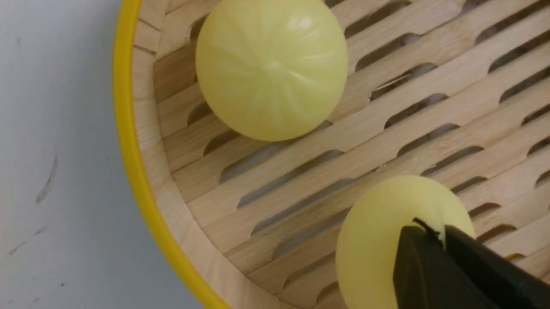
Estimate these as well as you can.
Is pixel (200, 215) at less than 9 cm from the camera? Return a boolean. false
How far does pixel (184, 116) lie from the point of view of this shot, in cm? 16 cm, roughly.
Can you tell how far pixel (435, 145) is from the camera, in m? 0.18 m, roughly.
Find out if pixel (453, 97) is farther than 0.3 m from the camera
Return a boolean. false
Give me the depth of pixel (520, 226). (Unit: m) Pixel (520, 226) sits about 0.18 m away.
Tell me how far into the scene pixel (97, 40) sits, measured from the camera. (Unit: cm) 19 cm from the camera.
